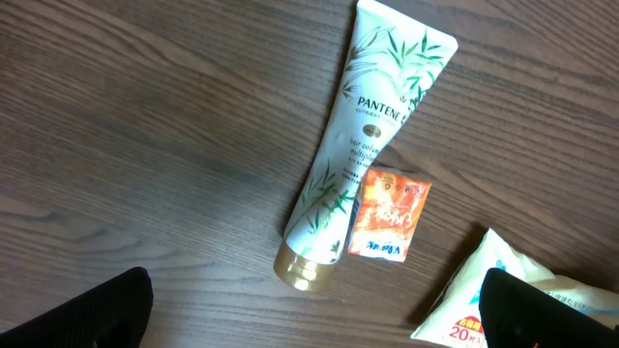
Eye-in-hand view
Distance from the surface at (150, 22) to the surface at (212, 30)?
4.2 centimeters or so.
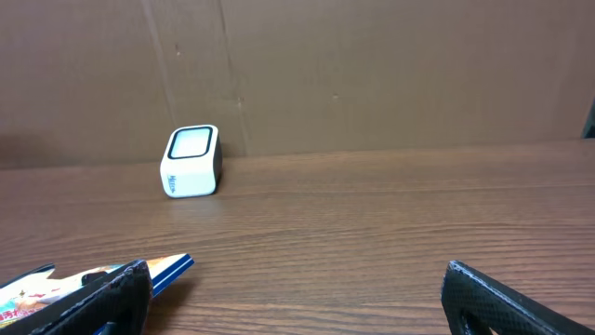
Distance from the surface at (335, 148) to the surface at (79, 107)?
55.5 centimeters or so.
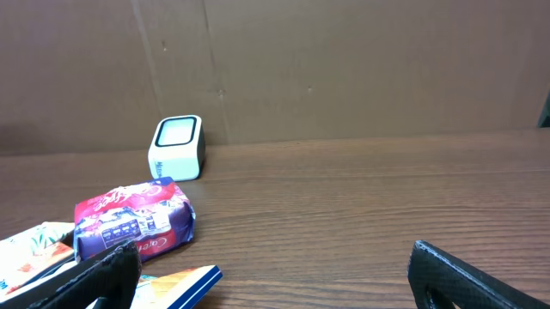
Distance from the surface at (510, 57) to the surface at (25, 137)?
110.6 centimeters or so.
